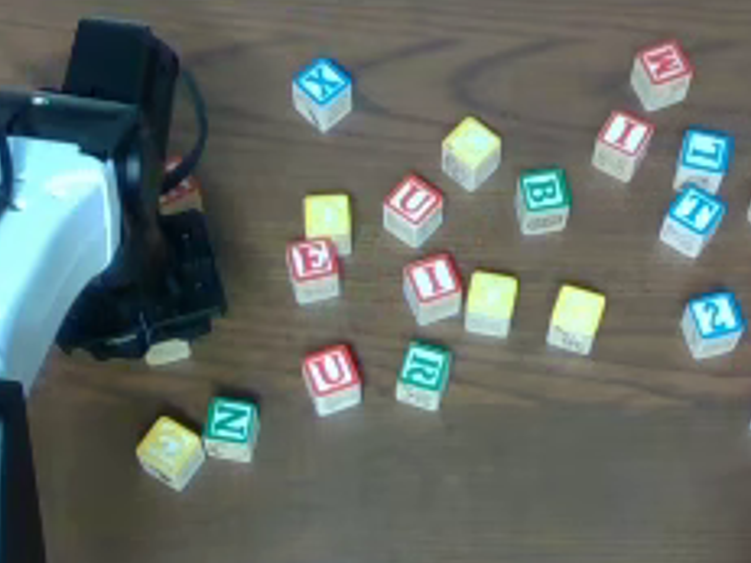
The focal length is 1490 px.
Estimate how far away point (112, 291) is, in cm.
82.1
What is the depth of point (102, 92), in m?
0.762
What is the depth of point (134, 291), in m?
0.820
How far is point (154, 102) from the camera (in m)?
0.788
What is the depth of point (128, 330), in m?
0.863
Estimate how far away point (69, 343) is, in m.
0.862
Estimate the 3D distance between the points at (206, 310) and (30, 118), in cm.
19.7
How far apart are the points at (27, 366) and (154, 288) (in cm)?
23.0
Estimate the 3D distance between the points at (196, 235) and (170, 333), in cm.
6.0
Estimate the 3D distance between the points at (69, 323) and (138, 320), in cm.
4.2
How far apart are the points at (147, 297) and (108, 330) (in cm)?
4.2
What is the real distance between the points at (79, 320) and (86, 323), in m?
0.004
